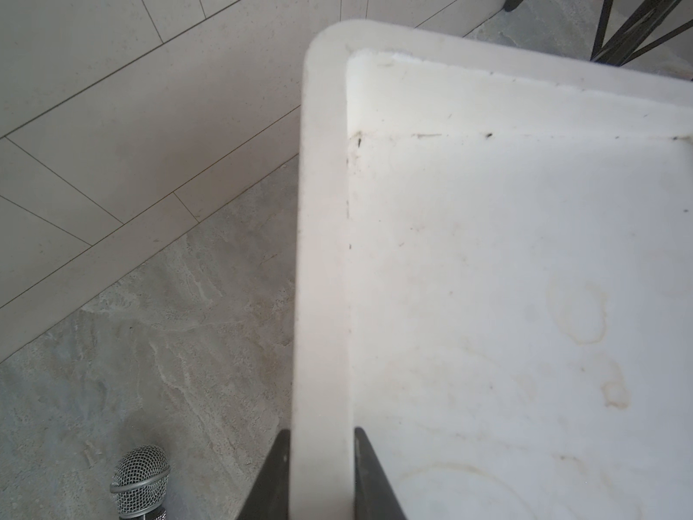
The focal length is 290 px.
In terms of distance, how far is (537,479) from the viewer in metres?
0.096

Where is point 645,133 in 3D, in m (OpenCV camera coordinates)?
(0.124, -0.049, 0.134)

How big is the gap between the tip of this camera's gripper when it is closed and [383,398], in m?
0.023

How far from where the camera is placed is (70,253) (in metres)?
0.266

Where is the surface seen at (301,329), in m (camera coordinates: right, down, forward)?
(-0.012, 0.017, 0.072)

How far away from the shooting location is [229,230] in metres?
0.364

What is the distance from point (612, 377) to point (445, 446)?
6.3cm

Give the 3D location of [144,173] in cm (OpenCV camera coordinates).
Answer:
(-19.5, -7.7, 26.7)

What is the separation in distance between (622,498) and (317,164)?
138mm

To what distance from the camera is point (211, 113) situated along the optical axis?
27.4 cm

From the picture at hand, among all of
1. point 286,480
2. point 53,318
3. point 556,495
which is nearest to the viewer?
point 286,480

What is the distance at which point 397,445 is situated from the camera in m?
0.096

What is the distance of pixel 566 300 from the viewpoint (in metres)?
0.113

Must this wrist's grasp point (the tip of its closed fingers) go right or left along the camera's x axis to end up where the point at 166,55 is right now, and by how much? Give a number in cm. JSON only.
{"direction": "left", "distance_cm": 13.0}

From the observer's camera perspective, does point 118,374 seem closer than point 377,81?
No

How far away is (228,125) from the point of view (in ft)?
0.969

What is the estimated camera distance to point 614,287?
11.5 centimetres

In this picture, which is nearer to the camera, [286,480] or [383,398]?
[286,480]

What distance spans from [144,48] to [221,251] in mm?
202

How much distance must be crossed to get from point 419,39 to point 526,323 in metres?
0.103

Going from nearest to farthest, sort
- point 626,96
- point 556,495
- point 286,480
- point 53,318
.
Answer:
point 286,480 → point 556,495 → point 626,96 → point 53,318

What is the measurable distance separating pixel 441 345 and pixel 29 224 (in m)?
0.328

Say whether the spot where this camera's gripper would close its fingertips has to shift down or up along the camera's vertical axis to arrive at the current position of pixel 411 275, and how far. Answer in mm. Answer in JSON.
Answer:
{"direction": "up", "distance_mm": 49}

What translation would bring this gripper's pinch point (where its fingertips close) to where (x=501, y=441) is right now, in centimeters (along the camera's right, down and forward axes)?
(5.9, 0.2, 0.6)

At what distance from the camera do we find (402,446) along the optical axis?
0.096m

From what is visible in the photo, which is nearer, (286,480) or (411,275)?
(286,480)

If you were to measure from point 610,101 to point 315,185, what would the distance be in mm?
122
